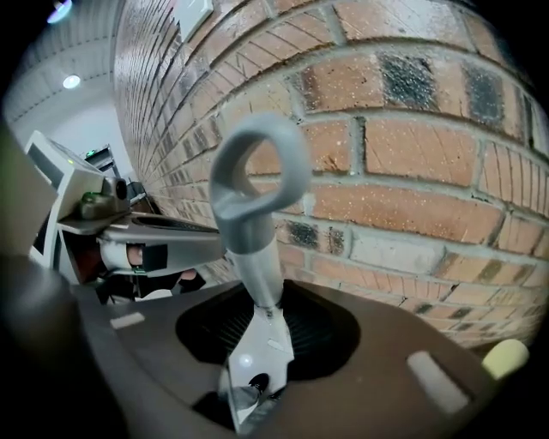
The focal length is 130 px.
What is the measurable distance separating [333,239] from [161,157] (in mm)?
641

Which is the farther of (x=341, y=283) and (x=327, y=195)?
(x=341, y=283)

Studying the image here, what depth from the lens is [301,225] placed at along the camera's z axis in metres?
0.186

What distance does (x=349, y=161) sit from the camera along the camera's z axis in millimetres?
107

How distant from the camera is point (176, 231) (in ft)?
0.290

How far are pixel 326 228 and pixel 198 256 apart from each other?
0.149 metres

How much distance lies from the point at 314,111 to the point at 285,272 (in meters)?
0.298

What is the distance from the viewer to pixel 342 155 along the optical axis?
0.108 metres

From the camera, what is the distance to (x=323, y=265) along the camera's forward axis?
20.4 cm

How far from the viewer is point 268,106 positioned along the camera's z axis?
117mm

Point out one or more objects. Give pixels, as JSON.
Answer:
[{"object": "brick wall", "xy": [412, 172]}]

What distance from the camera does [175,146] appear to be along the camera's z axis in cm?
28.1

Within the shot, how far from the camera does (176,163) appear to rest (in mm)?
331

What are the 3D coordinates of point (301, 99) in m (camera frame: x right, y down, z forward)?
(0.026, -0.113, 0.098)

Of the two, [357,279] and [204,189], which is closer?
[357,279]

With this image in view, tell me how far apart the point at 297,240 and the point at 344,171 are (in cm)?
12.8

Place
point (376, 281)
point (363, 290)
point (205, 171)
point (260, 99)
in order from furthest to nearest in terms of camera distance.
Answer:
point (205, 171) → point (363, 290) → point (376, 281) → point (260, 99)

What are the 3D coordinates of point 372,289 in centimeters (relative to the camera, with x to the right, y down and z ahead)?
(16.3, 11.9, 16.8)
